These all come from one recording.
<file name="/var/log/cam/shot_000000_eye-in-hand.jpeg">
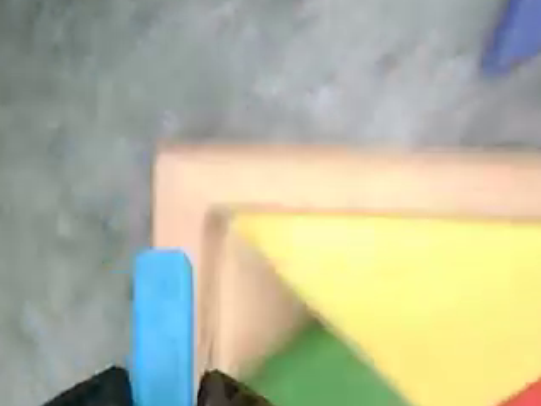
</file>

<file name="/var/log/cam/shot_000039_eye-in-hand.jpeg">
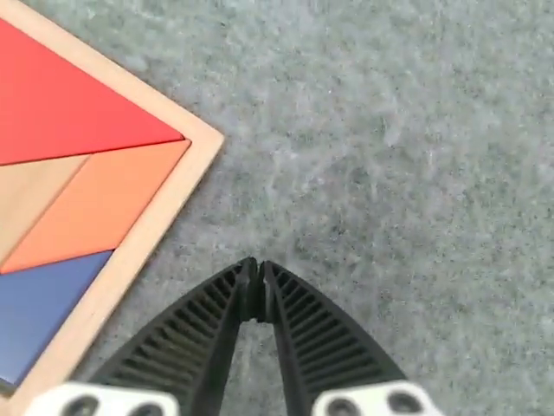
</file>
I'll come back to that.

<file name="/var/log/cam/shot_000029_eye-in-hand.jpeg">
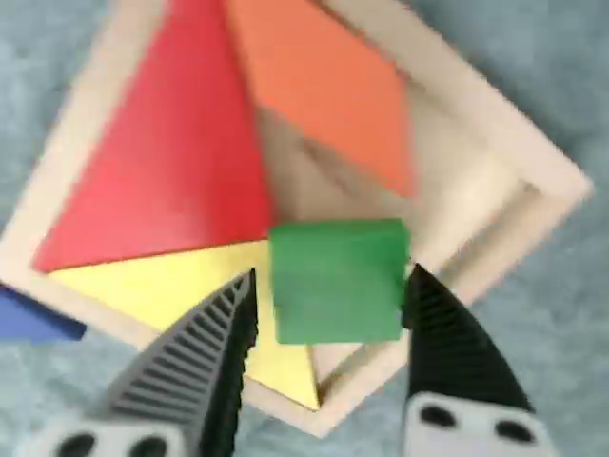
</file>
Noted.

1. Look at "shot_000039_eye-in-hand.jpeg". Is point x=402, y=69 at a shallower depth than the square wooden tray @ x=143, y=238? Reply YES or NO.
NO.
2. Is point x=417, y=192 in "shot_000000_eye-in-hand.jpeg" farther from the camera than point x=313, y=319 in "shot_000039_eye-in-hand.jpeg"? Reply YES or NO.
YES.
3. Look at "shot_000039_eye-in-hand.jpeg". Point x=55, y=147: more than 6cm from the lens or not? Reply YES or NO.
YES.
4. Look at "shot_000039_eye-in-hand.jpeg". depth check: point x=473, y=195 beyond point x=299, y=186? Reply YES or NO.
YES.
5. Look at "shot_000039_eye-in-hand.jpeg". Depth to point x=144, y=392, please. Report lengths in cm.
7.4cm.
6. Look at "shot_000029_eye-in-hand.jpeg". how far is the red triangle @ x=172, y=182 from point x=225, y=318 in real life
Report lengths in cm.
3.7cm.
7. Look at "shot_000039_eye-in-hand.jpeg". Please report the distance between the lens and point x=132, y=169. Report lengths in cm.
14.2cm.
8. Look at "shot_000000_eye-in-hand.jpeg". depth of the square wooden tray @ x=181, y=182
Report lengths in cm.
14.1cm.
